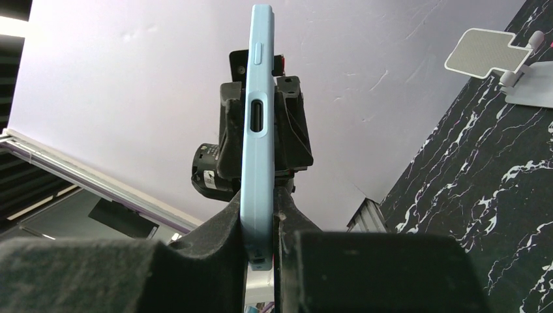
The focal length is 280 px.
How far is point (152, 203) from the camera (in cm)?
76.6
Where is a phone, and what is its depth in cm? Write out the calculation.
Position in the image: (258, 149)
Endpoints: (243, 137), (273, 137)
Apparent size = 273 - 243 = 30 px
True size: about 1.2 cm
Distance from the camera = focal length * true size / apparent size = 280 * 1.2 / 30 = 11.2 cm
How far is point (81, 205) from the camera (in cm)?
306.6
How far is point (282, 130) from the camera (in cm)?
19.5
